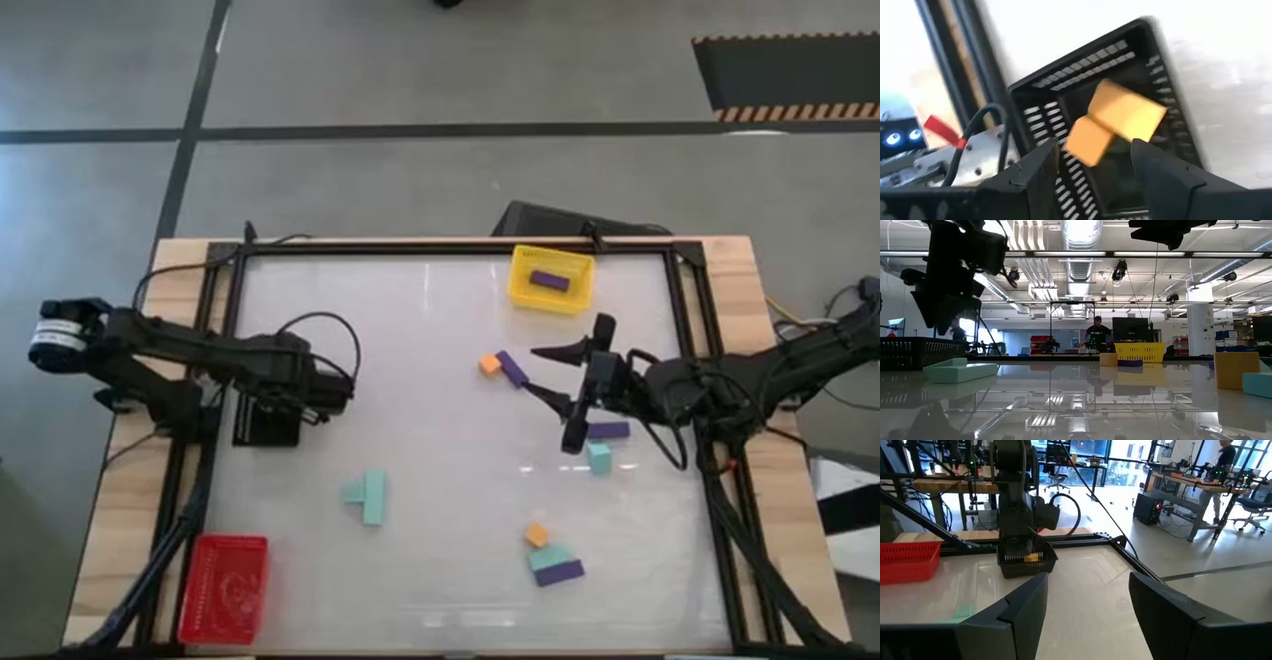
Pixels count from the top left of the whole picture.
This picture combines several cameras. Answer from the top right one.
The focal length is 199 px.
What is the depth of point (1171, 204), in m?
0.068
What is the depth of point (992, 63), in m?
0.208
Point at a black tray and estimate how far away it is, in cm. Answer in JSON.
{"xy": [1064, 91], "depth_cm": 18.5}
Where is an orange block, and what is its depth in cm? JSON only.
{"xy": [1120, 119], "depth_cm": 13.8}
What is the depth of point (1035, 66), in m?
0.198
